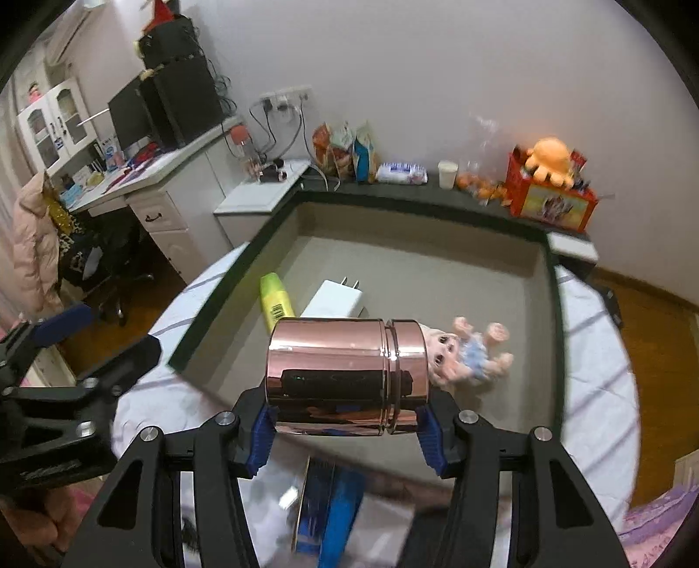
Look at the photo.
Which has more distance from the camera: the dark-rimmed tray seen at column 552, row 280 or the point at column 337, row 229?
the point at column 337, row 229

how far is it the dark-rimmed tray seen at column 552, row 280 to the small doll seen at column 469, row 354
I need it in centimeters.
about 11.1 centimeters

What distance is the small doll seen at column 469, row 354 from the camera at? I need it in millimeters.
about 164 millimeters

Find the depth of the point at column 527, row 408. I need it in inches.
about 6.5 inches

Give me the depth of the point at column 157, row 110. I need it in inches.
about 25.3 inches

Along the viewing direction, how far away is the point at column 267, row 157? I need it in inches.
about 44.1 inches

